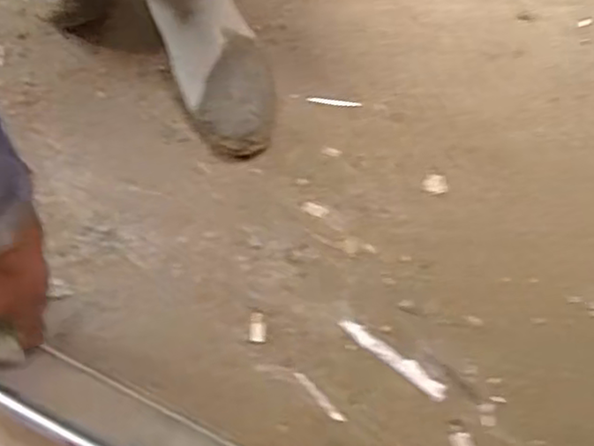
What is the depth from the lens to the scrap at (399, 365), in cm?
70.1
